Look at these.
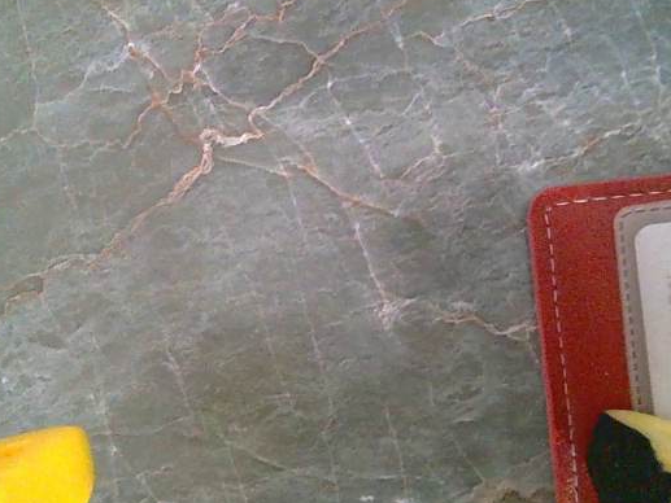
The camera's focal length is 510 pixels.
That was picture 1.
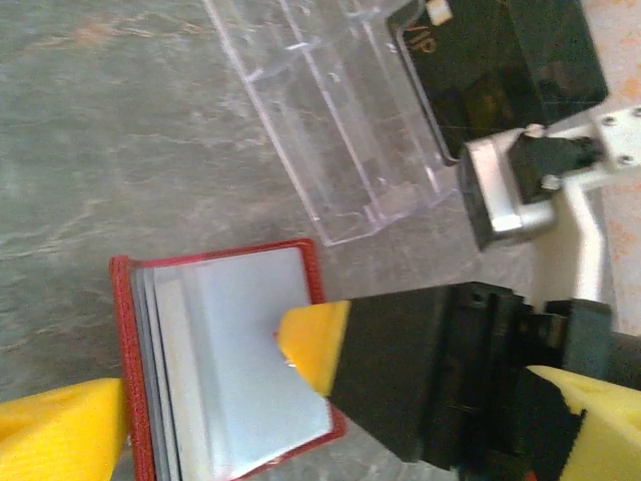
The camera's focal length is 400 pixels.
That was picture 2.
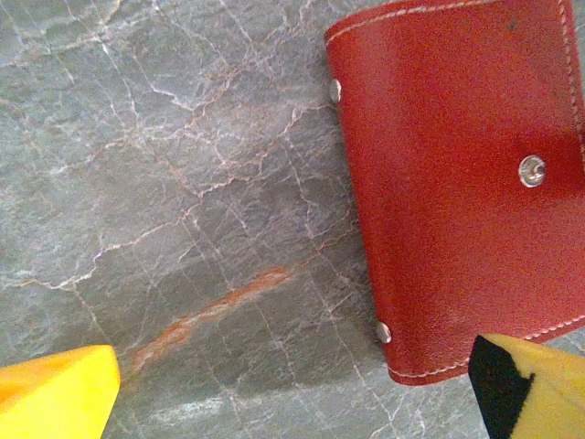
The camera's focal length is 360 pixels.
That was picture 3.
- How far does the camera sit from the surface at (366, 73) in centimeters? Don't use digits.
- ten centimetres
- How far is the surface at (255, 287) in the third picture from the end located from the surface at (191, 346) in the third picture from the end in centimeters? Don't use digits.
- two centimetres
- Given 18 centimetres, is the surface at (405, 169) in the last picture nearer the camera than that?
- yep
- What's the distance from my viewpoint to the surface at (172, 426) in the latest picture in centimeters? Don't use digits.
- eleven centimetres
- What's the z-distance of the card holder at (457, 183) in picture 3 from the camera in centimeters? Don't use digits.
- ten centimetres
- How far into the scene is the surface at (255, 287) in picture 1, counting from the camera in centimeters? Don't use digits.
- eleven centimetres
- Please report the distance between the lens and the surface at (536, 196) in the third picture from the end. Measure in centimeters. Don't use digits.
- ten centimetres
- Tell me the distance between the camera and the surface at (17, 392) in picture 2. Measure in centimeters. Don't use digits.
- fourteen centimetres
